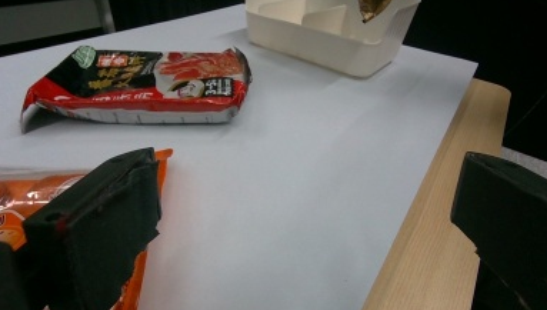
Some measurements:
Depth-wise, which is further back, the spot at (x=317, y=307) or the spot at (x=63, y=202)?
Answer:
The spot at (x=317, y=307).
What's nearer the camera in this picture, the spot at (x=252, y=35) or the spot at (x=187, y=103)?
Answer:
The spot at (x=187, y=103).
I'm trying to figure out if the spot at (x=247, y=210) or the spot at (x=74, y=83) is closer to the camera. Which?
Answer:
The spot at (x=247, y=210).
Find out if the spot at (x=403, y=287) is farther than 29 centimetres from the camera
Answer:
No.
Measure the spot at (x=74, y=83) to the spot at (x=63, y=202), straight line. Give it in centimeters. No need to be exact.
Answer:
About 31 centimetres.
